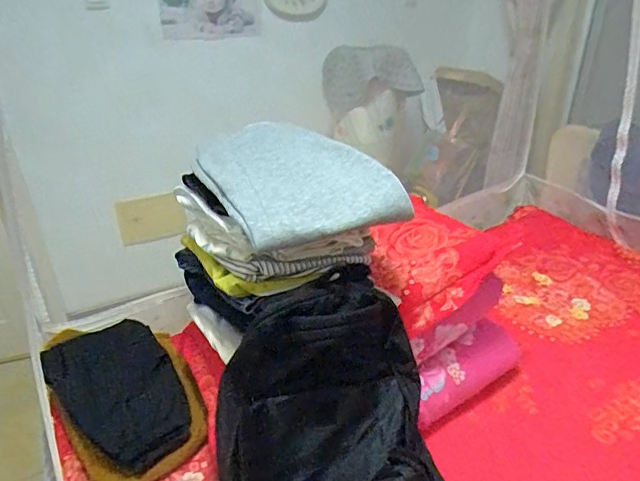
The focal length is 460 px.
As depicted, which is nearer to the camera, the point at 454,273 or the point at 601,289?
the point at 454,273

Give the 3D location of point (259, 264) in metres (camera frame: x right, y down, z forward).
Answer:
(-0.097, 0.039, 0.730)

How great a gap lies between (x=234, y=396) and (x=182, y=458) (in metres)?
0.298

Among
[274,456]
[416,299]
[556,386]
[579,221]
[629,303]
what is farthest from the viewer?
[579,221]

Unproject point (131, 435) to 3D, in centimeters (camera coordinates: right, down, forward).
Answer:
(-36.3, 37.5, 88.2)

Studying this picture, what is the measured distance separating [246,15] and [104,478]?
2.006 metres

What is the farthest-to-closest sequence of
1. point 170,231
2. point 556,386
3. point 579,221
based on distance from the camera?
point 170,231, point 579,221, point 556,386

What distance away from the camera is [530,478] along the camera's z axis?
872 millimetres

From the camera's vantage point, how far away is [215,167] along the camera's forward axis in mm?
909

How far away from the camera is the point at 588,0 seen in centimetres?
222.8

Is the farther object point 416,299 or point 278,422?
point 416,299

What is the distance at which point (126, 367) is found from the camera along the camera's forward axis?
99.2 centimetres

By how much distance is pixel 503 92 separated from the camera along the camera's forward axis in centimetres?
232.9

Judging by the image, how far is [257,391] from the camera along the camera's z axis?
694mm

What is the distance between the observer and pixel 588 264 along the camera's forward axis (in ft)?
4.874

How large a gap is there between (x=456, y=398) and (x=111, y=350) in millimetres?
773

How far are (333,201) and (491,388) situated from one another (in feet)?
2.049

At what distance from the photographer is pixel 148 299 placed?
1.237 meters

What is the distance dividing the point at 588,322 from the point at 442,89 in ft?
5.473

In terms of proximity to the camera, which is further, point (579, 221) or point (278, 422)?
point (579, 221)

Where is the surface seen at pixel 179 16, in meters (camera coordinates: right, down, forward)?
(-0.552, -0.880, 1.799)

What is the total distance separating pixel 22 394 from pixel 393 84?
6.456ft

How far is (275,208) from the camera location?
2.251 ft
